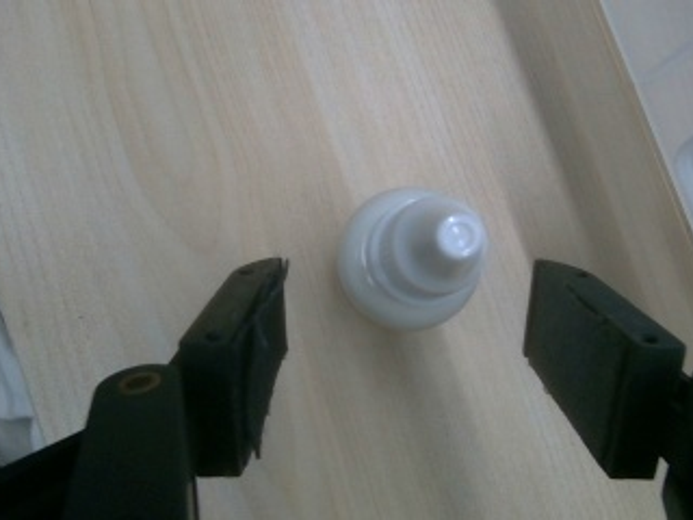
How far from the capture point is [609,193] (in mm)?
153

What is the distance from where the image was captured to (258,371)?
0.078 m

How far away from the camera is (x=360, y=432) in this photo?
5.68 inches

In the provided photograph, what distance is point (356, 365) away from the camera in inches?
5.72

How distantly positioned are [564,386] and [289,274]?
85 millimetres

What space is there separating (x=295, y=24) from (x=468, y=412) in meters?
0.135

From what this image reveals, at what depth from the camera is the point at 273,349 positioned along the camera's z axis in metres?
0.090

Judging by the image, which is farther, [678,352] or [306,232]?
[306,232]

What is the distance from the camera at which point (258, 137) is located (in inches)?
5.83

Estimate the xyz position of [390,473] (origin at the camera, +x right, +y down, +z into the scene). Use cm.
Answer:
(1.4, 6.6, 14.4)

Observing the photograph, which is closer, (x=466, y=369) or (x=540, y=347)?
(x=540, y=347)

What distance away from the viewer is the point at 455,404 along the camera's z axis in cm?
14.6

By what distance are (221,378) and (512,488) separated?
0.119 m

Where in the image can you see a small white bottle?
(414, 261)

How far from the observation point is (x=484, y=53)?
153 millimetres

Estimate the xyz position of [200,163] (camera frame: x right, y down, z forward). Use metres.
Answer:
(-0.045, -0.030, 0.147)

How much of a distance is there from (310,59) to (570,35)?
3.46 inches

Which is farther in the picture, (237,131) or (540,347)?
(237,131)
